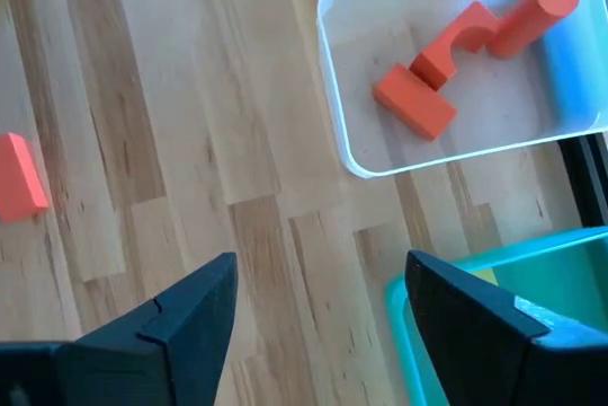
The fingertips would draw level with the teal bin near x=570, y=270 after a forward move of 6.4 in.
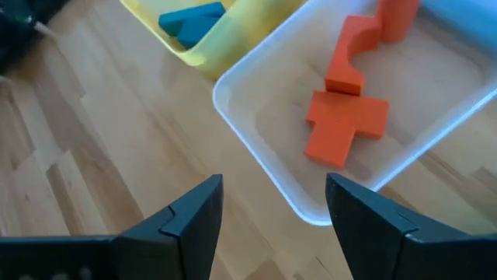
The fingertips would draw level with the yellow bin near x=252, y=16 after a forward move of 5.9 in.
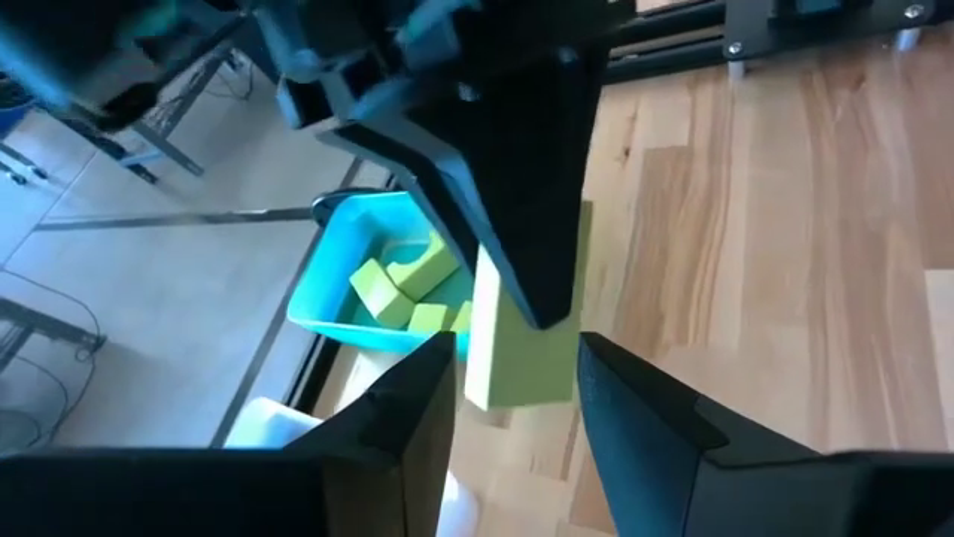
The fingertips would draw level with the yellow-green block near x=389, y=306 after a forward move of 10.5 in.
